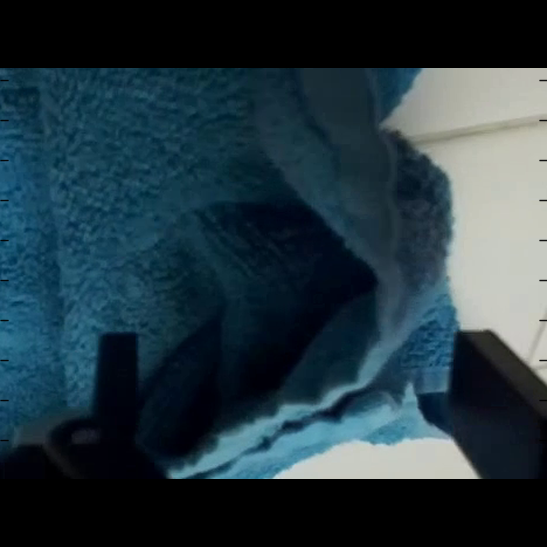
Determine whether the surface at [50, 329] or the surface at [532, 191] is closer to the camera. The surface at [50, 329]
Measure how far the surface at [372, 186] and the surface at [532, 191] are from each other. 0.129 meters
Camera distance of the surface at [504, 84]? 0.235 meters
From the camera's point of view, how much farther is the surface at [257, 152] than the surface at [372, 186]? 0.032 meters
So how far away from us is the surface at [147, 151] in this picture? 0.178 meters
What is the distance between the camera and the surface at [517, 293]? 0.298 meters
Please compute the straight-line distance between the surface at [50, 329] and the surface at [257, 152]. 0.075 meters
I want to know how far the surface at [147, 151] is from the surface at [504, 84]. 0.105 meters
